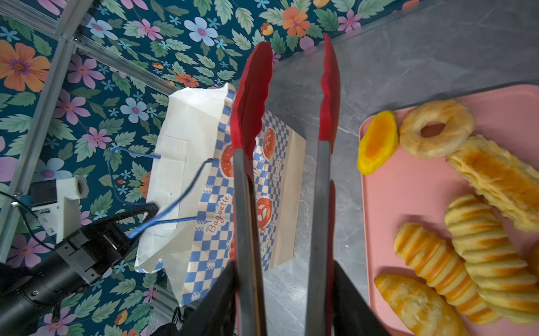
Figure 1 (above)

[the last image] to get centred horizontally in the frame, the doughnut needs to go left.
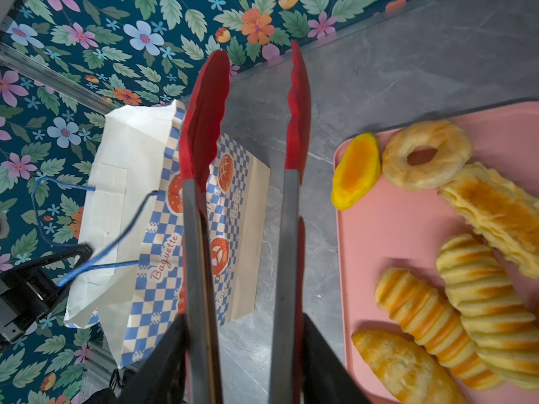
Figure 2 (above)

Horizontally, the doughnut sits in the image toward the right.
